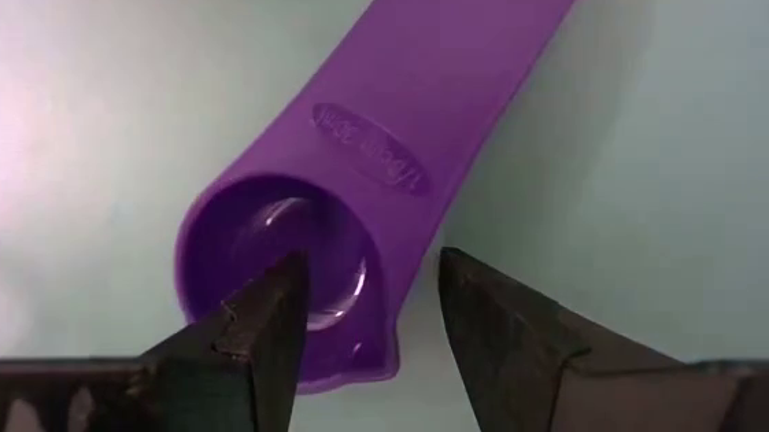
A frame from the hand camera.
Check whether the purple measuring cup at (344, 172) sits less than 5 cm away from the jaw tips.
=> Yes.
